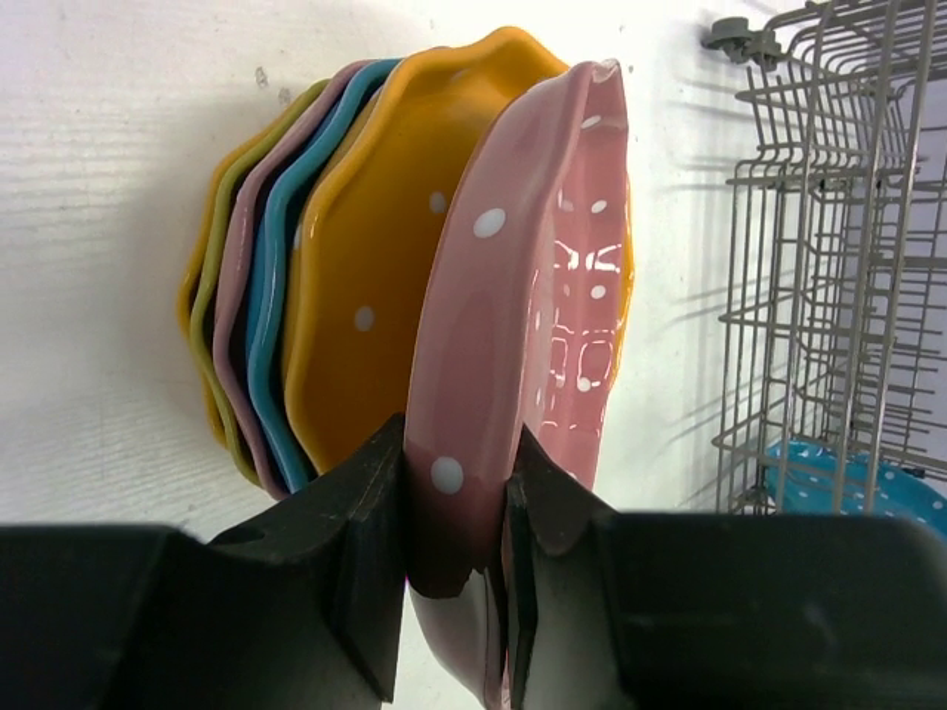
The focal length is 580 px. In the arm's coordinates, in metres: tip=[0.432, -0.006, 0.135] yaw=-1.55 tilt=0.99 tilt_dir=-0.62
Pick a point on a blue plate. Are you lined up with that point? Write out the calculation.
Blue plate: pixel (287, 198)
Going straight down, the gripper lands at: (397, 409)
Gap right in the image: about -0.026 m
Gap up in the image: about 0.059 m
Image right, in the arm's axes = (cos(yaw), sin(yaw)) = (cos(-1.55), sin(-1.55)) = (0.021, -1.000)
Image up, in the arm's axes = (-sin(yaw), cos(yaw)) = (1.000, 0.021)
Move = gap right * image right + gap up * image up = -0.026 * (0.021, -1.000) + 0.059 * (1.000, 0.021) = (0.058, 0.027) m
New position = tip + move = (0.432, -0.006) + (0.058, 0.027) = (0.490, 0.021) m
Distance to move = sqrt(0.058^2 + 0.027^2) = 0.064 m
Lined up (within 0.02 m)? 0.064 >= 0.02, so no
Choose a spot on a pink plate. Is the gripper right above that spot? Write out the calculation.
Pink plate: pixel (530, 274)
Going straight down, the gripper lands at: (397, 409)
Gap right in the image: about -0.012 m (measured in the arm's xy plane; from this camera angle, the point appears right of the landing spot)
Gap up in the image: about 0.038 m
Image right, in the arm's axes = (cos(yaw), sin(yaw)) = (cos(-1.55), sin(-1.55)) = (0.021, -1.000)
Image up, in the arm's axes = (-sin(yaw), cos(yaw)) = (1.000, 0.021)
Move = gap right * image right + gap up * image up = -0.012 * (0.021, -1.000) + 0.038 * (1.000, 0.021) = (0.038, 0.013) m
New position = tip + move = (0.432, -0.006) + (0.038, 0.013) = (0.470, 0.007) m
Distance to move = sqrt(0.038^2 + 0.013^2) = 0.040 m
Lined up (within 0.02 m)? 0.040 >= 0.02, so no
